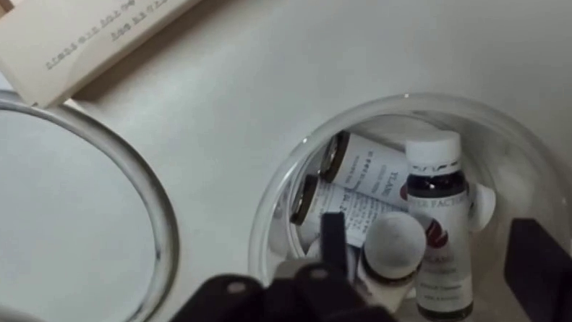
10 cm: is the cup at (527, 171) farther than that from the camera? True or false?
true

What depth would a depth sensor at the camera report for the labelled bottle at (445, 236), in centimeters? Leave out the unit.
20.9

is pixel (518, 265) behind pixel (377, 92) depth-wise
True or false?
false

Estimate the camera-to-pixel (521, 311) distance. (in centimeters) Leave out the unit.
25.6

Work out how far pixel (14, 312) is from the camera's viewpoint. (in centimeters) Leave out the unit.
27.2

